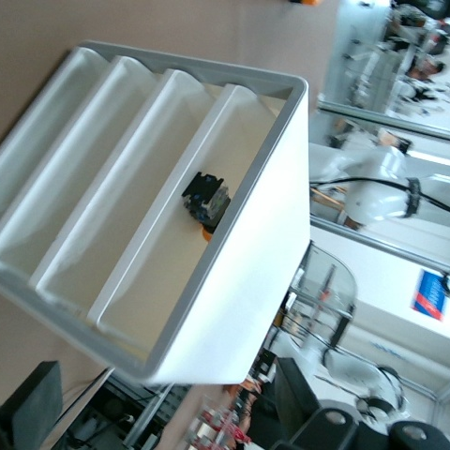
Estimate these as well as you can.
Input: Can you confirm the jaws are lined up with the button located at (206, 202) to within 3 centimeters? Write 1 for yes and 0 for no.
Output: 0
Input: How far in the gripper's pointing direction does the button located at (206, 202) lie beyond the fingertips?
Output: Looks like 17.4 centimeters.
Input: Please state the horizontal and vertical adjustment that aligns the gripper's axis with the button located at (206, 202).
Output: Go 2.2 centimeters to the right and 7.2 centimeters up.
